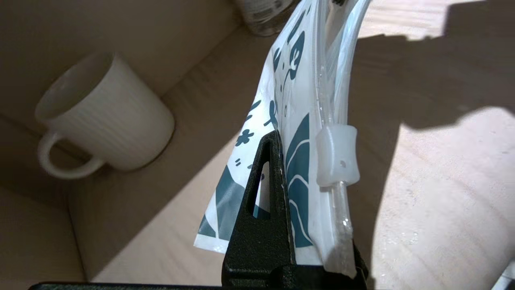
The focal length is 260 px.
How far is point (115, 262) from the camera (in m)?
0.236
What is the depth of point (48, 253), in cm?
23.5
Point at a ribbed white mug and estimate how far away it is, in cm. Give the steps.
Position in the image: (101, 110)
Edges: (48, 173), (143, 83)
Size in the image = √((143 - 48)² + (173 - 83)²) = 131 px
True size ≈ 12.3 cm
Depth = focal length × true size / size in the image = 260 × 12.3 / 131 = 24.4 cm
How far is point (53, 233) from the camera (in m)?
0.257
